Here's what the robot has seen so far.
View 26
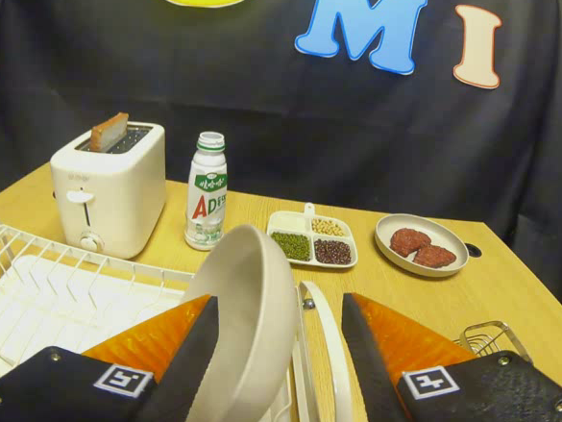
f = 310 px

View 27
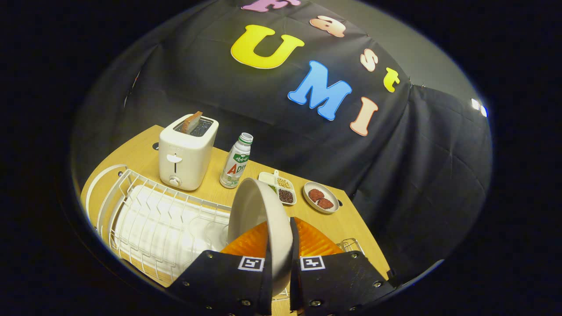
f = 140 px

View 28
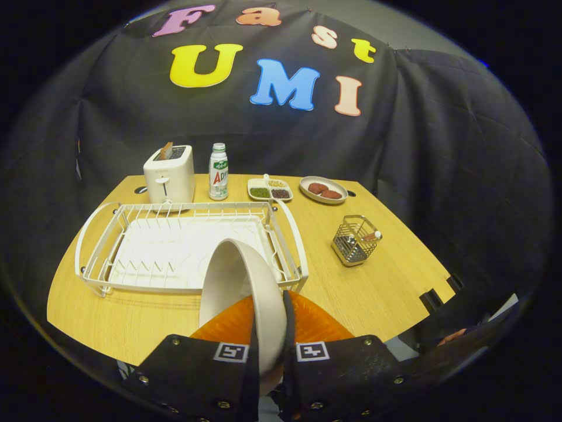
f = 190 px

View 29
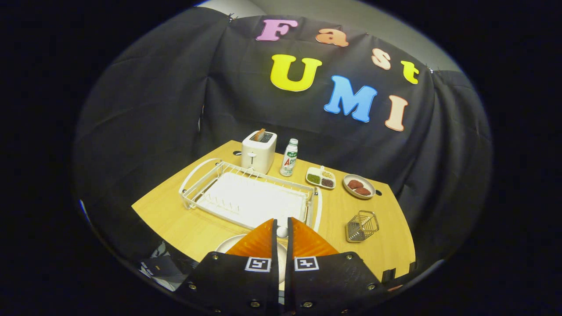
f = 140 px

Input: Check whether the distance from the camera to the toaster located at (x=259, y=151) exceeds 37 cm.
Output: Yes.
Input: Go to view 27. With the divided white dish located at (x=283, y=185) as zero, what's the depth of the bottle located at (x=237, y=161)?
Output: About -19.6 cm.
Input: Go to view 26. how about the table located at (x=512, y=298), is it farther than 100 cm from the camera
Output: No.
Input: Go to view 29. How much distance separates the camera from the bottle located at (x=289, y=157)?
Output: About 61.4 cm.
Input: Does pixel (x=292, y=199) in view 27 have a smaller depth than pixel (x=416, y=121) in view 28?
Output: Yes.
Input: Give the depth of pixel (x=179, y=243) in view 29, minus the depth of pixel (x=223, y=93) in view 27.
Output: -28.6 cm.
